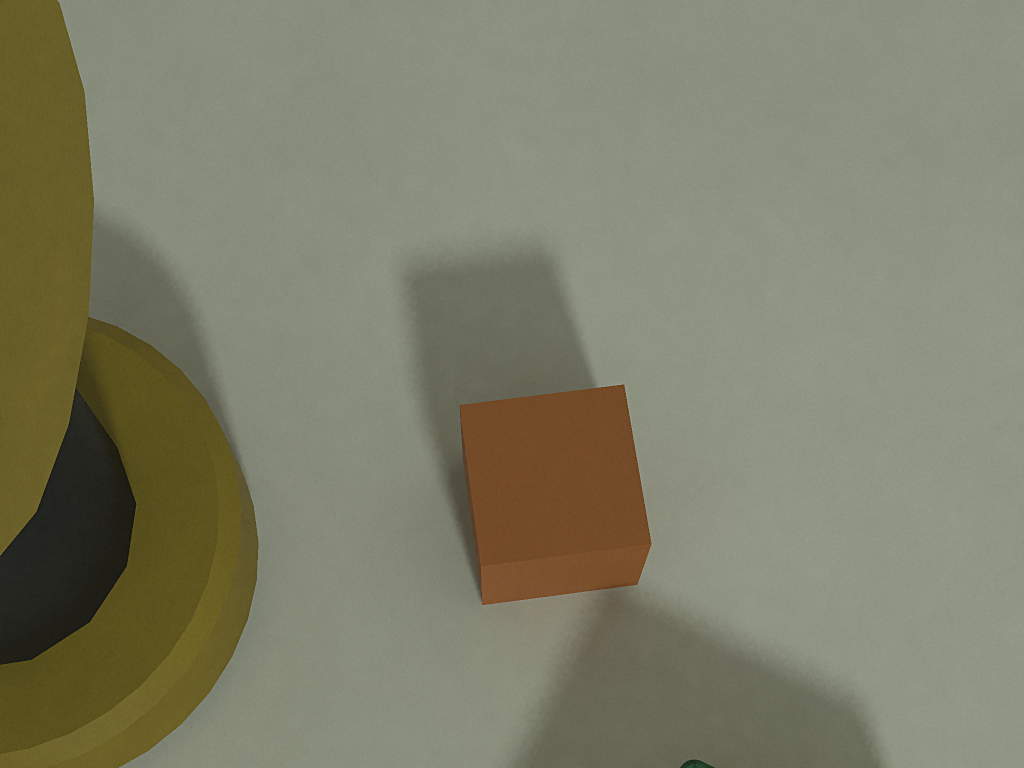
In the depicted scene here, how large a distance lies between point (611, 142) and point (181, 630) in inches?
6.56

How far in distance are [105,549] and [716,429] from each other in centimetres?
14.6

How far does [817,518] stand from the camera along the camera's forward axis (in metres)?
0.38

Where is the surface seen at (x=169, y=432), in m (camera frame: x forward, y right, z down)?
(0.346, -0.073, 0.010)

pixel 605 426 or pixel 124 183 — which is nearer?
pixel 605 426

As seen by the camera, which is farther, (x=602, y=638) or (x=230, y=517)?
(x=602, y=638)

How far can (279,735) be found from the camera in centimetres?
35.8

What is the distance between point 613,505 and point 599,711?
0.05 metres

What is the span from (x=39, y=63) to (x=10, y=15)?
1.3cm

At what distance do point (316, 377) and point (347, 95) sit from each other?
0.08m

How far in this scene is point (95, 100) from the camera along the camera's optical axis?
41.4 centimetres

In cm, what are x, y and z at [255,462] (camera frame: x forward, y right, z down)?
(38.0, -6.0, 1.9)

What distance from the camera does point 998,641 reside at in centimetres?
36.7

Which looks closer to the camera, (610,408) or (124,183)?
(610,408)

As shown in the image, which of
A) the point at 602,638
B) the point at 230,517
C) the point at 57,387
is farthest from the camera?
the point at 602,638

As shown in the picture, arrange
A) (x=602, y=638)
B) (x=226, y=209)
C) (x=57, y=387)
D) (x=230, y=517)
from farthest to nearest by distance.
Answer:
(x=226, y=209) → (x=602, y=638) → (x=230, y=517) → (x=57, y=387)

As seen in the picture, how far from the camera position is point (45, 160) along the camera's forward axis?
0.22m

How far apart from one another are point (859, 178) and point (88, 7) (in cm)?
20.5

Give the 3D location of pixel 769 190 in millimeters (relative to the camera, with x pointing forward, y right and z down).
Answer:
(407, 65, -49)

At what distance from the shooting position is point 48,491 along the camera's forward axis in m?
0.28

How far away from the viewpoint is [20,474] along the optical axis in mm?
221

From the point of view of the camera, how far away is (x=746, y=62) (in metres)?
0.42

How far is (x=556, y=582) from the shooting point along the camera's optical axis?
358 mm
